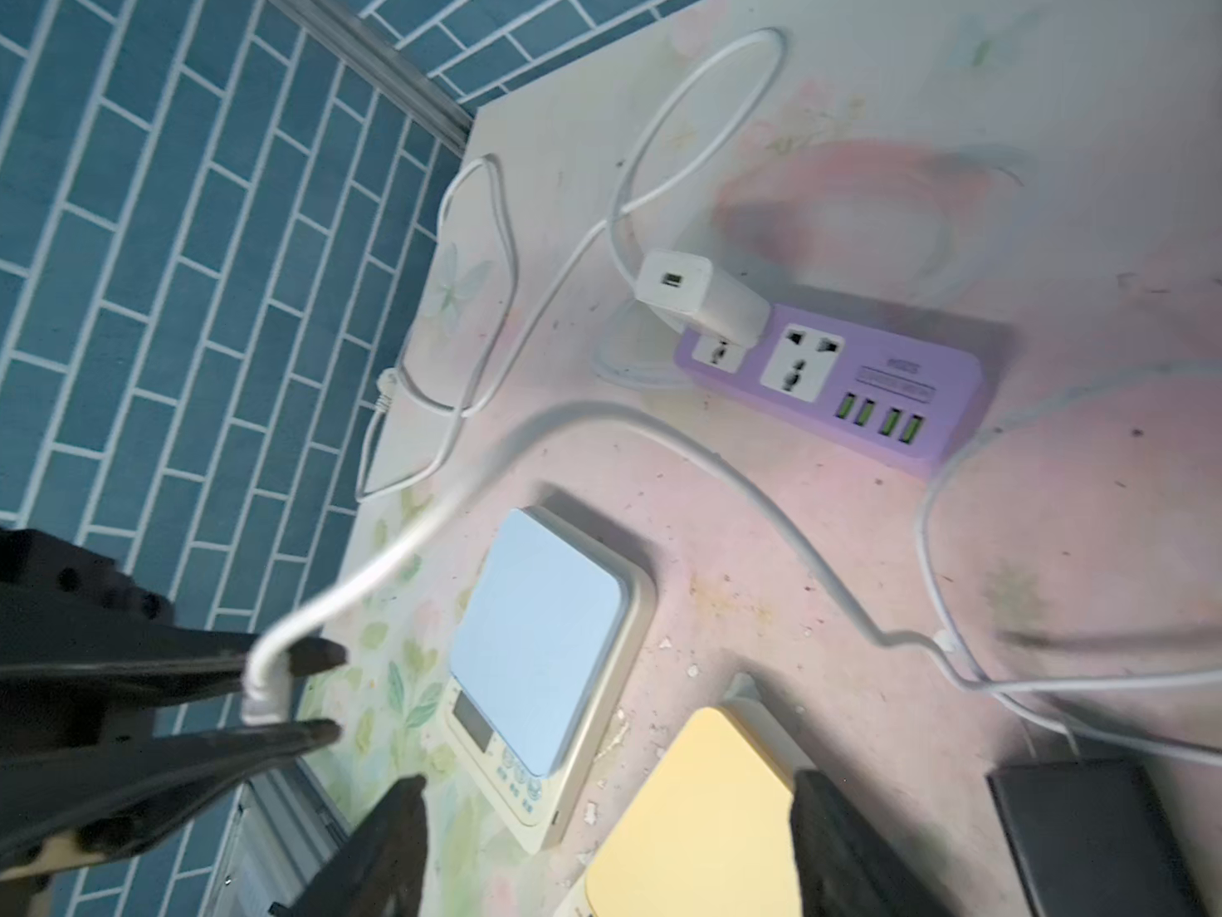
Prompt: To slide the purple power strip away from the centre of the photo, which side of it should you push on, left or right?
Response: left

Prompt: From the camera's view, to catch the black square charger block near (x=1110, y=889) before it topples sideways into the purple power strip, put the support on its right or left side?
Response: left

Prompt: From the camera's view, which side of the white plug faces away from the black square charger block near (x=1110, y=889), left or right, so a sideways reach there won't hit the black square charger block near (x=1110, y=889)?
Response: left

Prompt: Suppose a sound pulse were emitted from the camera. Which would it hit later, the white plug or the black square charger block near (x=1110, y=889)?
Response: the white plug

